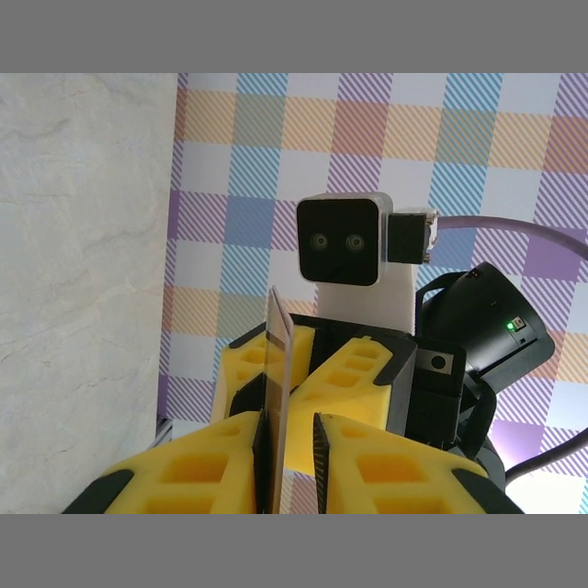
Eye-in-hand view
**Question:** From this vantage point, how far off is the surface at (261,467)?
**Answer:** About 3.0 inches.

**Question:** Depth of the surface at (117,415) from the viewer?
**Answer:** About 19.5 inches.

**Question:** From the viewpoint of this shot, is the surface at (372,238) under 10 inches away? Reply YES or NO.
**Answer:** YES.

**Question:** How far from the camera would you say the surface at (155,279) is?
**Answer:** About 22.3 inches.

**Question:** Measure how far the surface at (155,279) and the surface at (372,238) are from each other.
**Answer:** About 18.5 inches.

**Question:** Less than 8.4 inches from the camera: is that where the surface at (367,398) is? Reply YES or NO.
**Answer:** YES.

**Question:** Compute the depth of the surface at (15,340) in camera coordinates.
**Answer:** About 12.1 inches.

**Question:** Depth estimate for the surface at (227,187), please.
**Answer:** About 25.5 inches.

